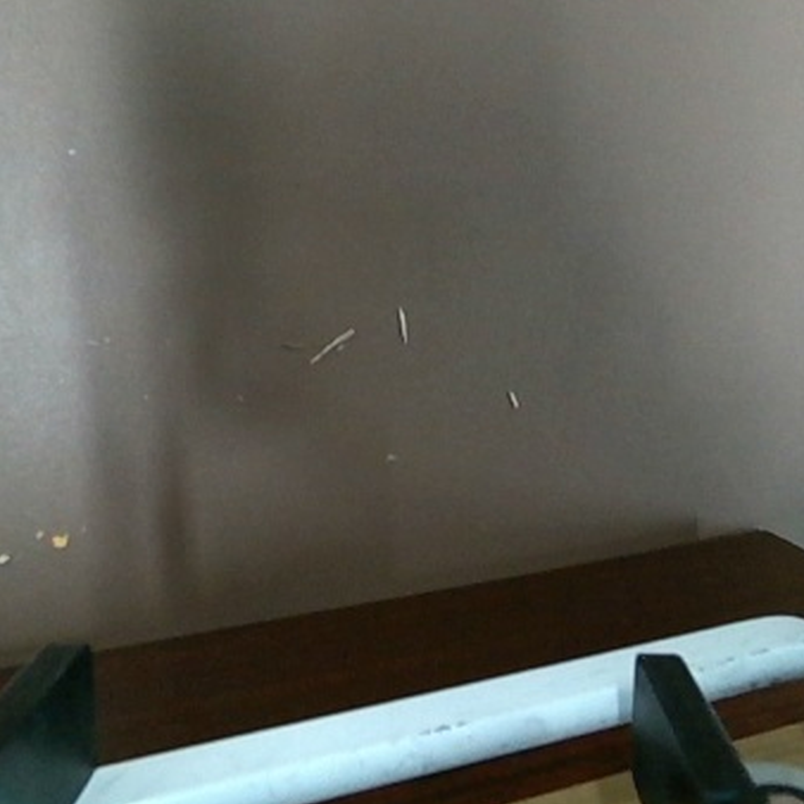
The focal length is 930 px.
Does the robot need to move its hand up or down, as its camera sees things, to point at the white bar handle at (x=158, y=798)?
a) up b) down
b)
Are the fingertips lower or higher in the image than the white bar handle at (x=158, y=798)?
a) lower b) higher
b)
